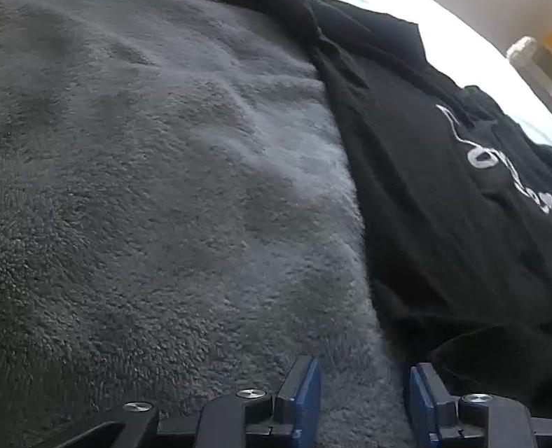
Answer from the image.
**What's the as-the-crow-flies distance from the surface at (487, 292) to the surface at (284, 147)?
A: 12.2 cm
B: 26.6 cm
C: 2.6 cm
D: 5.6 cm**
A: 12.2 cm

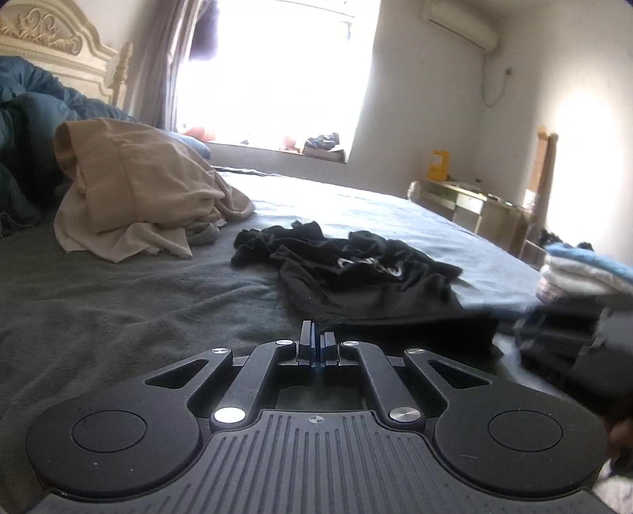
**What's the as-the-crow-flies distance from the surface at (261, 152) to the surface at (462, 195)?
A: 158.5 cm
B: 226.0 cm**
A: 158.5 cm

